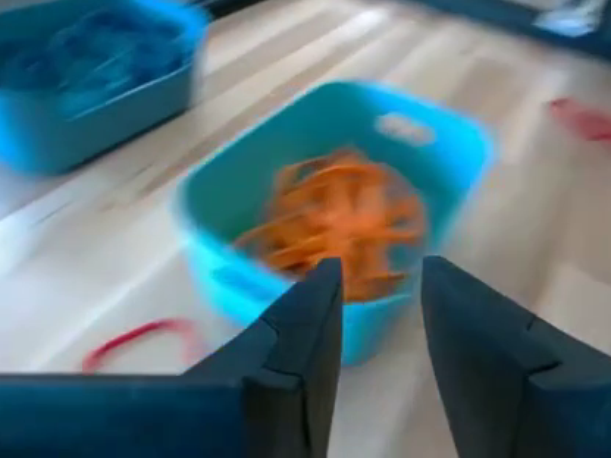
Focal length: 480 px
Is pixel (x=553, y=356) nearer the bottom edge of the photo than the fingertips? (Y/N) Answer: Y
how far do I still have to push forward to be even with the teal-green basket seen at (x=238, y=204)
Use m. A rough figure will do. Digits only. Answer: 0.13
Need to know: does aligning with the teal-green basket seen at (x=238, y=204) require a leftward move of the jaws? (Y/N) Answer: Y
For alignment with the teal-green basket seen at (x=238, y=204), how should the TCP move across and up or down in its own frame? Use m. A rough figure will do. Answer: 0.06 to the left / 0.03 down
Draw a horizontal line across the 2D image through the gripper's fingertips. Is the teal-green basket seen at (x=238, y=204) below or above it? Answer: above
